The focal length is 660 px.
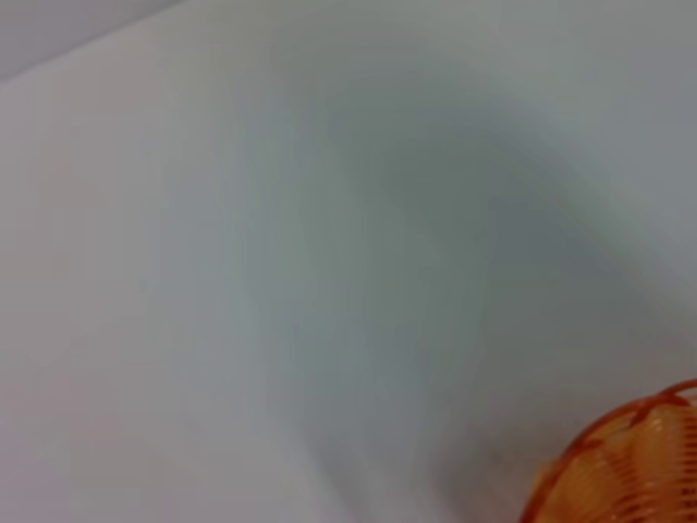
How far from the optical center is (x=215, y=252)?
0.926 feet

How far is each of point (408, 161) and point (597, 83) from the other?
109 millimetres

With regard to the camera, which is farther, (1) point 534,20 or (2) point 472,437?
(1) point 534,20

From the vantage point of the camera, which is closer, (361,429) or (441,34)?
(361,429)

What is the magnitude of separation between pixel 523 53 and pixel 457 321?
15.2 cm

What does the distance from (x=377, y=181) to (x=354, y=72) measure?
2.38 inches

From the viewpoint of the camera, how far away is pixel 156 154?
0.978ft

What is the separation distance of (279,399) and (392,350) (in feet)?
0.161

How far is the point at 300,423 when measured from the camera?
0.252 metres

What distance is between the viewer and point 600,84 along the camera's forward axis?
1.102 feet

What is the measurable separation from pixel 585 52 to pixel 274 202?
180 mm

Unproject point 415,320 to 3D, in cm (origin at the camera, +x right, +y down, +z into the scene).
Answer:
(3.1, 2.3, 27.3)

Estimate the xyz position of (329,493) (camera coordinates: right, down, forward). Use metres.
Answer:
(-0.004, 0.084, 0.244)

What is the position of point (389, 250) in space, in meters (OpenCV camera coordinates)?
(0.021, -0.006, 0.290)

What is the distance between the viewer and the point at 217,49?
31.9 cm

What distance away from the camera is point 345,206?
0.298m

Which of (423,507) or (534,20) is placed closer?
(423,507)

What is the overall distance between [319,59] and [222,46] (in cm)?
4.7

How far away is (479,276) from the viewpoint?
0.285m

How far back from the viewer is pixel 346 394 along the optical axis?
25.8 cm

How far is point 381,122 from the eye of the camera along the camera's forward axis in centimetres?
31.6
